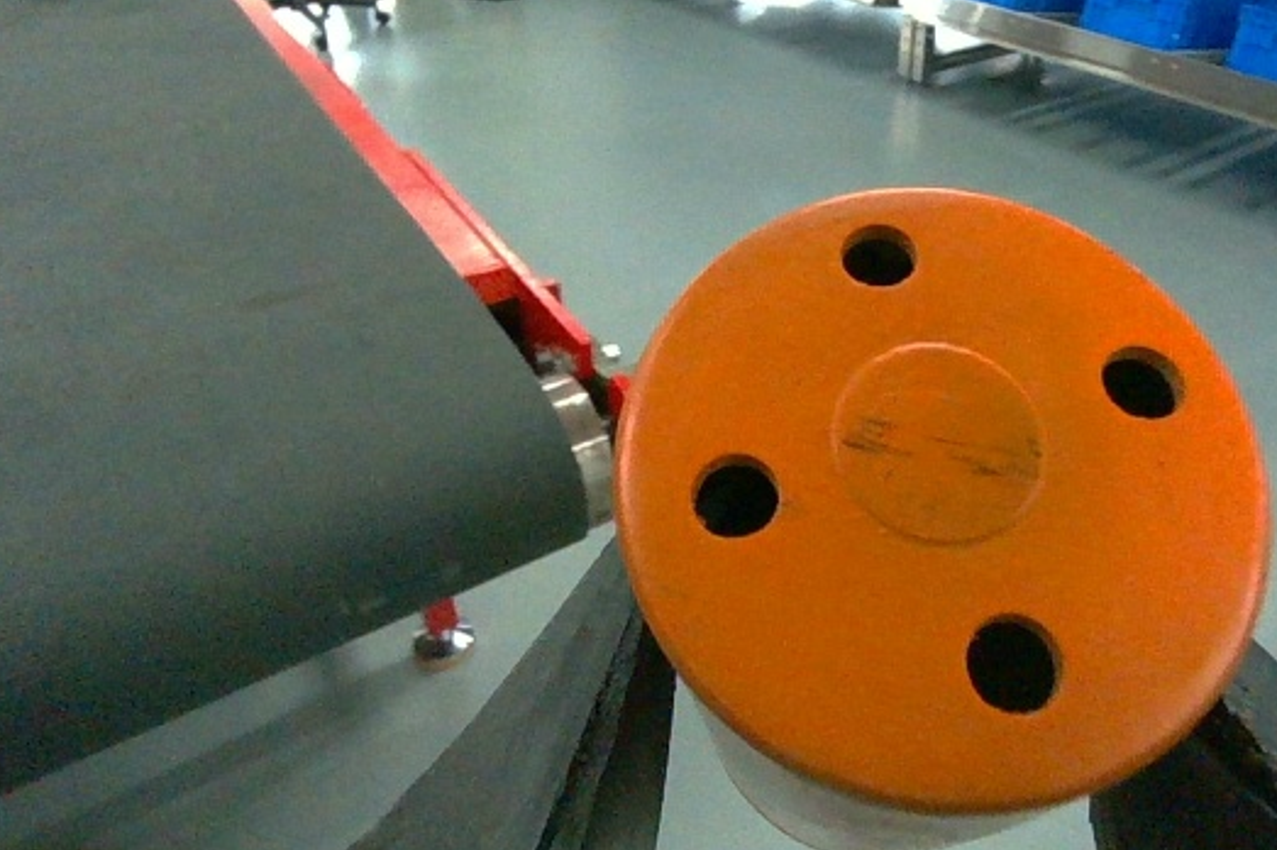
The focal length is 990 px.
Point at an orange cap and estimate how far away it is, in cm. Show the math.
Pixel: (943, 479)
Opposite edges: (618, 501), (1266, 501)
Size in the image = 1266 - 618 = 648 px
Real size: about 4.3 cm
Distance from the camera = focal length * real size / size in the image = 990 * 4.3 / 648 = 6.6 cm
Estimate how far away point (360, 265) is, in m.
0.597
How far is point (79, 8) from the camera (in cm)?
110.2
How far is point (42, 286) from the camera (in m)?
0.575
